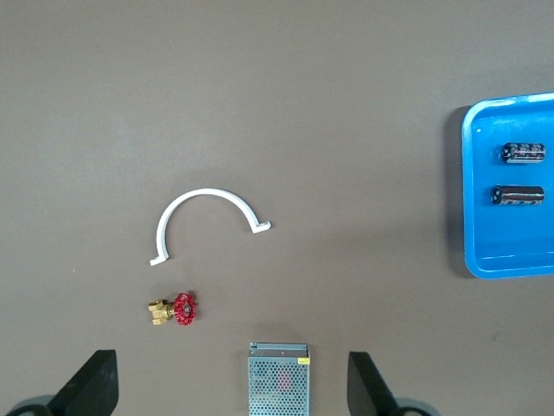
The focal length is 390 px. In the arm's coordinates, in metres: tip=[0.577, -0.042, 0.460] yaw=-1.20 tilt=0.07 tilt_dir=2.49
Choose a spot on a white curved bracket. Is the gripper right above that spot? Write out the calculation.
White curved bracket: at (257, 226)
Spot straight below the gripper: (266, 229)
Offset right in the image: about -0.014 m
Offset up in the image: about 0.005 m
Image right, in the arm's axes = (cos(yaw), sin(yaw)) = (cos(-1.20), sin(-1.20)) = (0.362, -0.932)
Image up, in the arm's axes = (-sin(yaw), cos(yaw)) = (0.932, 0.362)
Move = offset right * image right + offset up * image up = -0.014 * (0.362, -0.932) + 0.005 * (0.932, 0.362) = (0.000, 0.015) m
New position = tip + move = (0.577, -0.042) + (0.000, 0.015) = (0.577, -0.027) m
Distance to move = sqrt(0.000^2 + 0.015^2) = 0.015 m
Lined up (within 0.02 m)? 0.015 < 0.02, so yes
